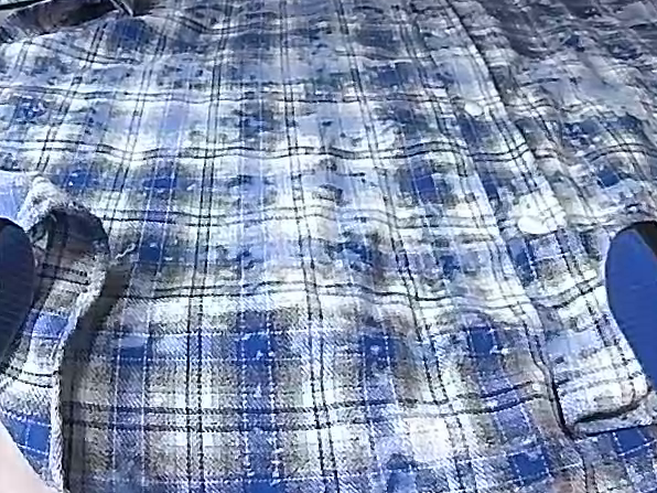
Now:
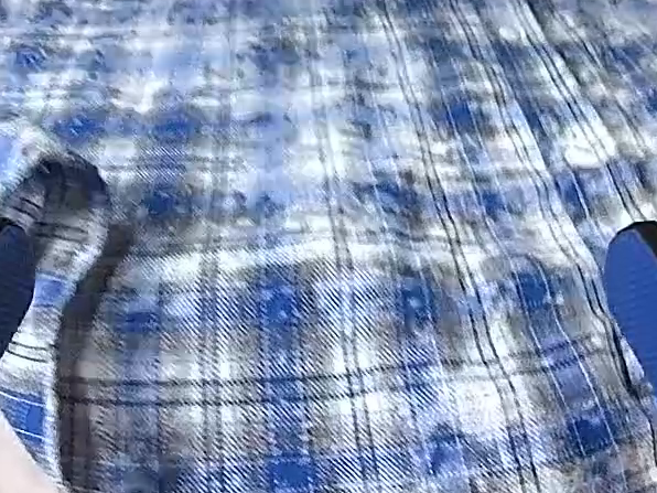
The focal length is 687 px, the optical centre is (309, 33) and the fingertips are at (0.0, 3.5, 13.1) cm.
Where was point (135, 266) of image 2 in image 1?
[128, 307]
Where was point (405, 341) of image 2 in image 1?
[366, 381]
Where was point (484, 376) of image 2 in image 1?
[435, 414]
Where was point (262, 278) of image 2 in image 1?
[242, 322]
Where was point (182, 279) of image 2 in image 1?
[170, 320]
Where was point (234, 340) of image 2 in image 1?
[216, 375]
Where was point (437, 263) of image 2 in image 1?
[396, 315]
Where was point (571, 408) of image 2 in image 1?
[511, 444]
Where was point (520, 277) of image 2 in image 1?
[471, 330]
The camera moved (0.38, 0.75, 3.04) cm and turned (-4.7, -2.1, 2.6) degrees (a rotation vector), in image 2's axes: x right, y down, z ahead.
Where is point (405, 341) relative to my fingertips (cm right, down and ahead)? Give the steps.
Match in image 1: (366, 381)
Lens distortion: too large to triangulate
Depth ≈ 18.9 cm
Right of the camera ≈ 2.9 cm
Down from the camera ≈ 9.2 cm
Offset = (right, down, depth) − fingertips = (2.9, 9.2, 18.9) − (0.0, 3.5, 13.1) = (2.9, 5.7, 5.8) cm
Is that point where the fingertips would close? no
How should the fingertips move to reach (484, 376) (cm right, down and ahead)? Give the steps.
Match in image 1: (435, 414)
Lens distortion: too large to triangulate
Depth ≈ 17.8 cm
Right of the camera ≈ 5.1 cm
Down from the camera ≈ 10.0 cm
Offset = (right, down, depth) − fingertips = (5.1, 10.0, 17.8) − (0.0, 3.5, 13.1) = (5.1, 6.5, 4.7) cm
Is that point where the fingertips would close? no
